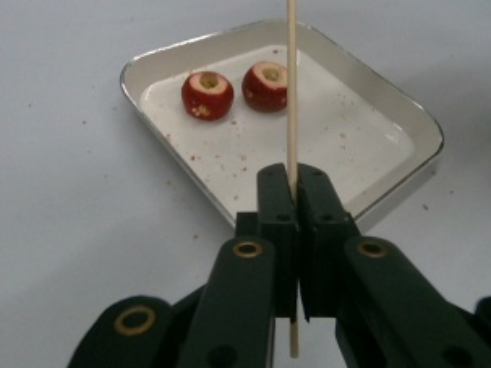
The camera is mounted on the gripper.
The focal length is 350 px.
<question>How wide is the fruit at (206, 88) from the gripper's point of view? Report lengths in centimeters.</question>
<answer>around 2.8 cm</answer>
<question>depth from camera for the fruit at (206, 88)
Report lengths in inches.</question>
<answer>around 8.1 in</answer>
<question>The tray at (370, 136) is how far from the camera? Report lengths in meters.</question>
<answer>around 0.219 m</answer>
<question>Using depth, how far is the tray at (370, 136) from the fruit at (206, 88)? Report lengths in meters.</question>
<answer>around 0.104 m</answer>
